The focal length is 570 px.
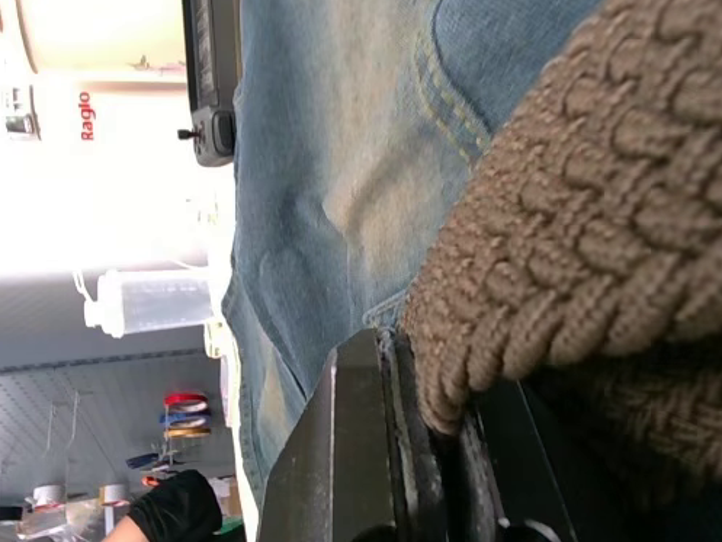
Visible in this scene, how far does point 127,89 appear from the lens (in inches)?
23.35

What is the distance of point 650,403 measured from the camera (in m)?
0.069

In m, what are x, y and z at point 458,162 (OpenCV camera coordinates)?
(0.022, -0.025, 0.129)

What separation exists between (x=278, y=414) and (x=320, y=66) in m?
0.177

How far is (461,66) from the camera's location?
0.396ft

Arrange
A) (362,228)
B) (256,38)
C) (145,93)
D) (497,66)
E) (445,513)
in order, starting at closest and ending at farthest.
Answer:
(445,513) < (497,66) < (362,228) < (256,38) < (145,93)

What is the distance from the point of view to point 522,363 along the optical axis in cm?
6.2

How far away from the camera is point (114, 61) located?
0.559m

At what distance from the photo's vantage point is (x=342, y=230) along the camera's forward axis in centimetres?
20.3

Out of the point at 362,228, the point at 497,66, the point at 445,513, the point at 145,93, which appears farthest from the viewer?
the point at 145,93

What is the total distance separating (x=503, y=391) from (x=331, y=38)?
0.569 ft

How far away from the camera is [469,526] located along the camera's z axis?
0.203 feet

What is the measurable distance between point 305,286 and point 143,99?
18.52 inches

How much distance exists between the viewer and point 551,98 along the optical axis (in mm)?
66

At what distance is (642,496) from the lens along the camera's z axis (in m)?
0.072

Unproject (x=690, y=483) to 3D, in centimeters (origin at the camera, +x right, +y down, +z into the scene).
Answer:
(4.2, 2.7, 6.9)

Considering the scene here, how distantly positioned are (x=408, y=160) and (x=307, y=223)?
0.083 meters

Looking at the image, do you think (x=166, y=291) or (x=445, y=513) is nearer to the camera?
(x=445, y=513)

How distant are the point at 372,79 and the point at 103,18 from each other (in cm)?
45.1

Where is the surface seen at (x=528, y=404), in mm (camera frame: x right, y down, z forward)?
(20, 16, 68)

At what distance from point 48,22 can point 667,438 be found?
594 mm

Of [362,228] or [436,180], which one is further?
[362,228]

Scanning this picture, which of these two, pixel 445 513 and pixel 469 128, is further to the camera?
pixel 469 128
